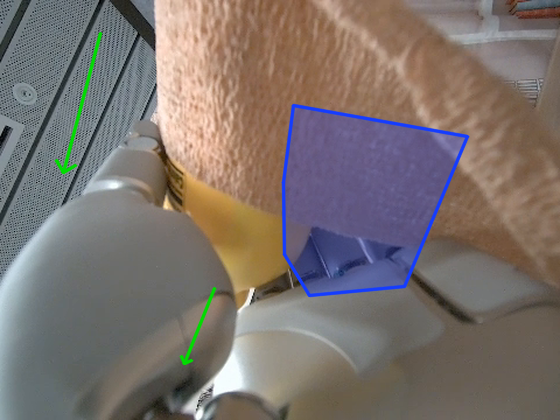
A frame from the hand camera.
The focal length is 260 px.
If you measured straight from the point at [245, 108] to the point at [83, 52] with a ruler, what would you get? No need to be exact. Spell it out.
one hundred forty-eight centimetres
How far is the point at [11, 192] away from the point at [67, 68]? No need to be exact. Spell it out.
fifty-two centimetres
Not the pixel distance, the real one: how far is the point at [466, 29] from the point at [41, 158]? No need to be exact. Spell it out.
one hundred fifty centimetres
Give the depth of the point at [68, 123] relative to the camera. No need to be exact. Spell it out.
one hundred thirteen centimetres
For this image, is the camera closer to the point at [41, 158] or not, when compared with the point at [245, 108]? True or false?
false
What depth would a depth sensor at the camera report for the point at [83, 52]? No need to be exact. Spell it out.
one hundred twelve centimetres
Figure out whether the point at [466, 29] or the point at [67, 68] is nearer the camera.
the point at [466, 29]
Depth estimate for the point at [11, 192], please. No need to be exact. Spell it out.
one hundred one centimetres
